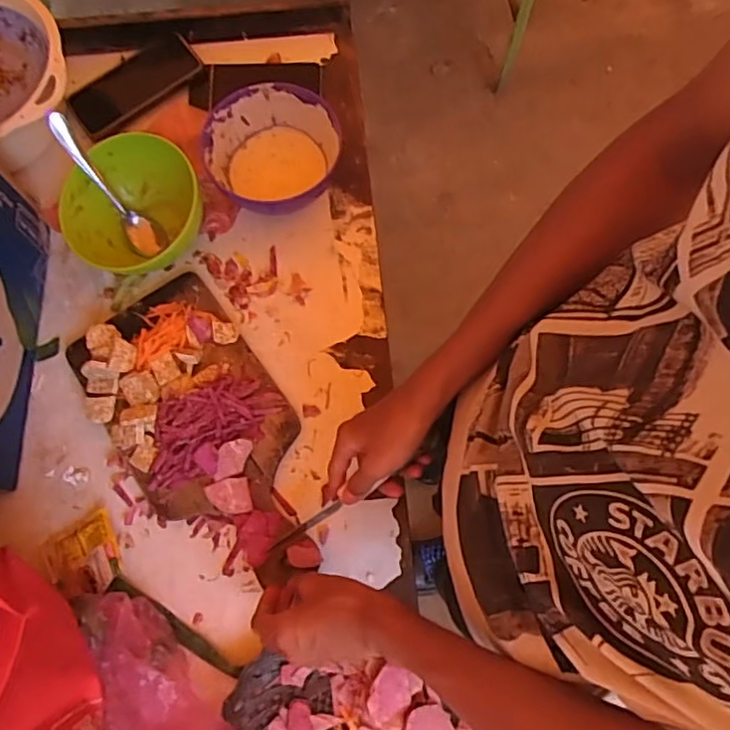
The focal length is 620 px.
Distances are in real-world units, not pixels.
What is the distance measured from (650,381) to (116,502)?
52.4 centimetres

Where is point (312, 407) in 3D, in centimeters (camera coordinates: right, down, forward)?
(-5.5, 4.4, 65.0)

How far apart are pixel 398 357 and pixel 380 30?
0.880m

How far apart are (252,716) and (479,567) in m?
0.305

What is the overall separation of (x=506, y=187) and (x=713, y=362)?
1358 mm

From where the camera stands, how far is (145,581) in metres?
0.601

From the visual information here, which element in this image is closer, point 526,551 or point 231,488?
point 526,551

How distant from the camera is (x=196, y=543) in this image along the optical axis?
0.610m

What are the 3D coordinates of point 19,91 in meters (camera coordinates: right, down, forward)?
(-0.400, -0.317, 0.715)

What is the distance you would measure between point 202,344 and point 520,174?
114.9 cm

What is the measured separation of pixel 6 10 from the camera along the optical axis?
732 millimetres

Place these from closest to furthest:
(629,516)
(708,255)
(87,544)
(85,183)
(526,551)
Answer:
(708,255) → (629,516) → (526,551) → (87,544) → (85,183)

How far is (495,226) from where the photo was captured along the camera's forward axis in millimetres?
1489

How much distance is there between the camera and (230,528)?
0.613 m

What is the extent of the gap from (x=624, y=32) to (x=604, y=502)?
1.775 metres

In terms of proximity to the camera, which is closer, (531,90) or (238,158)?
(238,158)

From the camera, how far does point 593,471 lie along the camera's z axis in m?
0.296

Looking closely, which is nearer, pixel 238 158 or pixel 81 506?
pixel 81 506

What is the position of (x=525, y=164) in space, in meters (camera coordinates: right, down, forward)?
(0.404, -0.504, 1.554)

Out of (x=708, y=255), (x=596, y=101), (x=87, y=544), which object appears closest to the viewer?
(x=708, y=255)

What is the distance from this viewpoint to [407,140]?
1546mm

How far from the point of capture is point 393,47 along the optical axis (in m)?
1.614

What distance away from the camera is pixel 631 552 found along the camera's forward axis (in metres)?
0.271
